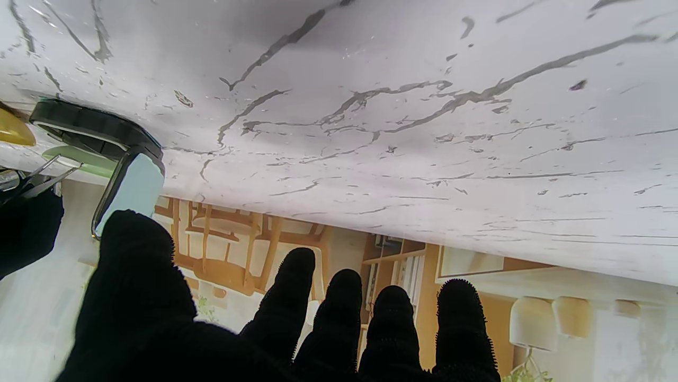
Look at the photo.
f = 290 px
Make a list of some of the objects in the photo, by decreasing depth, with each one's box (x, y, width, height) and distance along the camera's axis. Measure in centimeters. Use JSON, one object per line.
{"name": "wooden chair", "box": [153, 197, 27, 57], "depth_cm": 72.9}
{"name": "wooden chair", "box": [175, 202, 86, 94], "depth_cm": 68.6}
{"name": "green plant", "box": [197, 297, 21, 26], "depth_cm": 68.1}
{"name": "wooden chair", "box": [255, 215, 78, 85], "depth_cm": 61.1}
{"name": "wooden bookshelf", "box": [360, 234, 66, 95], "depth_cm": 53.1}
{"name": "white pendant lamp", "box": [510, 297, 47, 54], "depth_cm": 45.0}
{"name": "white pendant lamp", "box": [552, 296, 41, 42], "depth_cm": 43.5}

